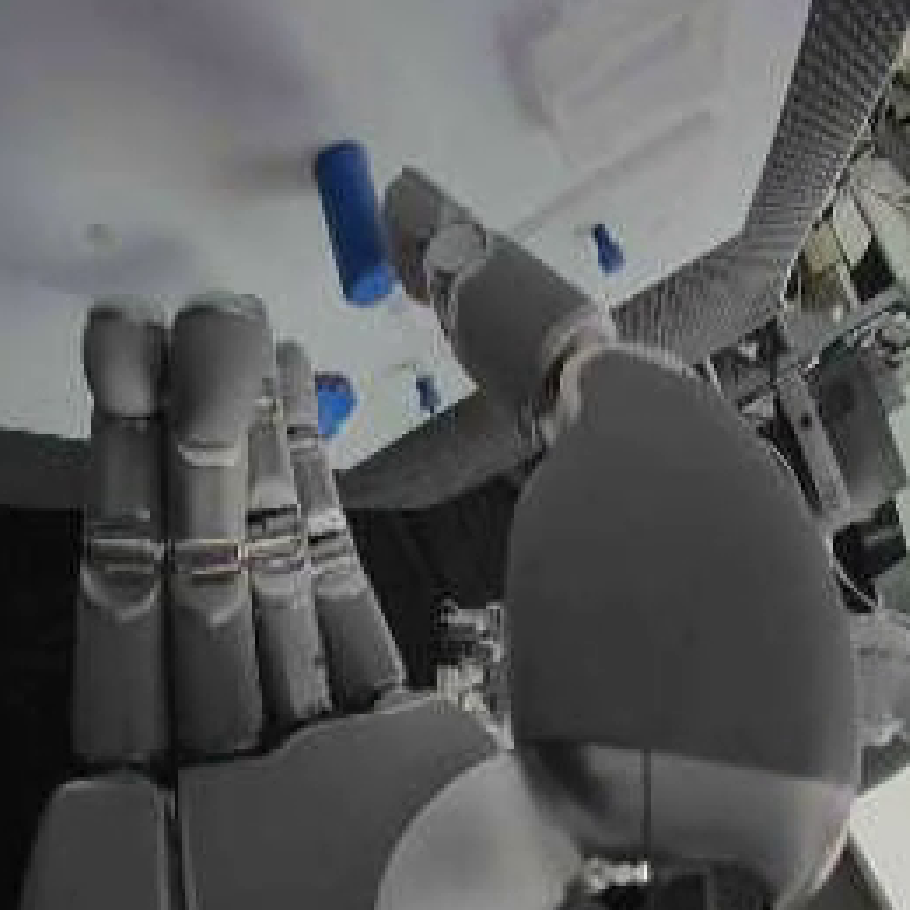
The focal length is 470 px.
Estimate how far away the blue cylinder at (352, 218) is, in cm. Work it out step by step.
Physical size: about 4.1 cm
Endpoints: (336, 143), (372, 304)
Size in the image = sqrt((372 - 336)^2 + (304 - 143)^2) = 165 px
Depth = focal length * physical size / size in the image = 470 * 4.1 / 165 = 11.7 cm
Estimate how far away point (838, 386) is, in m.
1.078
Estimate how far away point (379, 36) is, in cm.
11.1
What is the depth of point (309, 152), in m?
0.137
